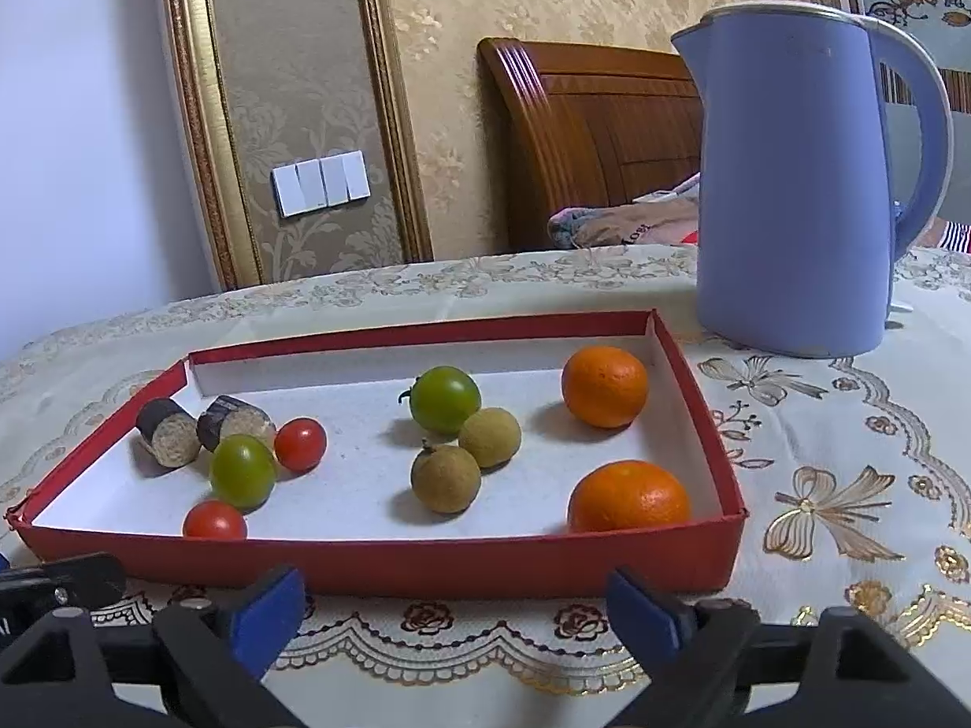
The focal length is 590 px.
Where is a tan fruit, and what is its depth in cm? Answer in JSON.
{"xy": [442, 473], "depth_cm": 23.8}
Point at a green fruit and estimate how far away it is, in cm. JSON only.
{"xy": [442, 395], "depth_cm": 28.9}
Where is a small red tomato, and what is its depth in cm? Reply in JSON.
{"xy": [303, 441], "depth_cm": 28.7}
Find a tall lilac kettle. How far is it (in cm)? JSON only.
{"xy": [802, 228], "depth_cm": 30.4}
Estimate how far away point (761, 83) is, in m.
0.280
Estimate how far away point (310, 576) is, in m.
0.207
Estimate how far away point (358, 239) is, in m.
1.058
